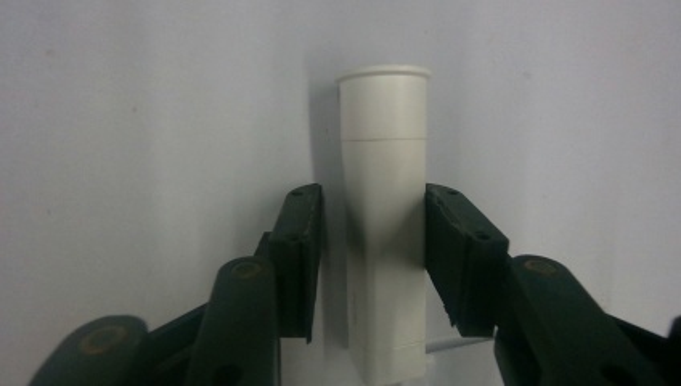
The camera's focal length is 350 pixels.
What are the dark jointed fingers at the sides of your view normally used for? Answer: They are normally used for grasping and holding objects.
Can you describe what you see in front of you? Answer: A long, off-white object with a rounded, rimmed top end sits between two dark jointed fingers. A seam line runs across it near the top. The background is a plain pale surface with a few tiny specks.
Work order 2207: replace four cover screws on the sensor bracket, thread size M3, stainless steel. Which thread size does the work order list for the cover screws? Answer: M3 thread
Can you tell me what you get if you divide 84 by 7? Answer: Dividing 84 by 7 gives 12.
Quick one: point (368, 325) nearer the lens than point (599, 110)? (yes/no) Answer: yes
